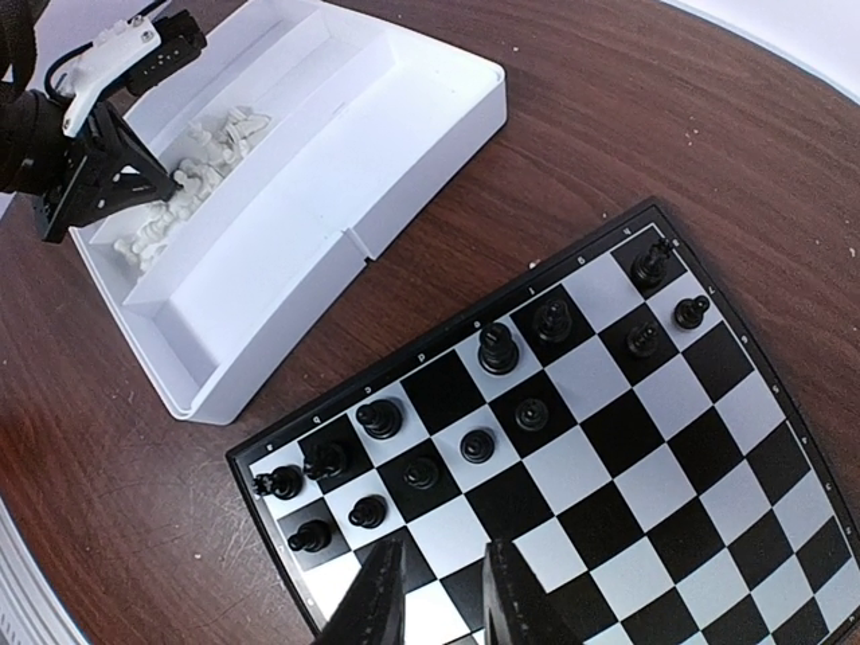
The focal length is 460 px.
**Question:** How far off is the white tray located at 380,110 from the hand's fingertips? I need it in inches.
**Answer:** 11.2

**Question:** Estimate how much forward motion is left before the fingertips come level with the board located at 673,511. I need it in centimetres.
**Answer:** 6.9

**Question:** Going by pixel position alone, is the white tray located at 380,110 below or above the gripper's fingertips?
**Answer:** above

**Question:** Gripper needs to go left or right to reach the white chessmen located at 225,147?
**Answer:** left

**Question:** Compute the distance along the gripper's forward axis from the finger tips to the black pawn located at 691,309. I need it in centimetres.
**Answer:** 11.8

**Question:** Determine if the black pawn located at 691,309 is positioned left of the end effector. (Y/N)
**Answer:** N

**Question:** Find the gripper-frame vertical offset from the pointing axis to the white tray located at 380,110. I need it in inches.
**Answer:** 4.0 up

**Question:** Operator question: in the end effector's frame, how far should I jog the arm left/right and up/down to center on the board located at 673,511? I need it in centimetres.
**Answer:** 11.0 right and 6.9 down

